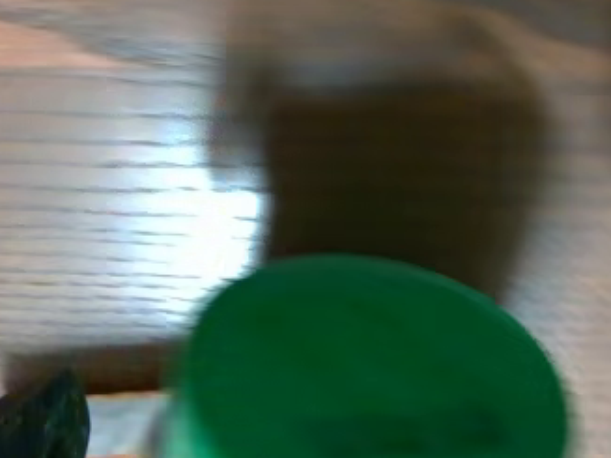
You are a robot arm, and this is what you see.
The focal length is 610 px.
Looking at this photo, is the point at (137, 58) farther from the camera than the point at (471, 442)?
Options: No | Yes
Yes
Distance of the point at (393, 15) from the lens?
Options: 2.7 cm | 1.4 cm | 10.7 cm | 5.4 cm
10.7 cm
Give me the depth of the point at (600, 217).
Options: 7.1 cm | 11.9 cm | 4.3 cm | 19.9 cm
11.9 cm
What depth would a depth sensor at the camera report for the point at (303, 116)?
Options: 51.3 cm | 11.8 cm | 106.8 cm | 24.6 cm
11.8 cm
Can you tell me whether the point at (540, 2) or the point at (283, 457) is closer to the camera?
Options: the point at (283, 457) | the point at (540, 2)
the point at (283, 457)
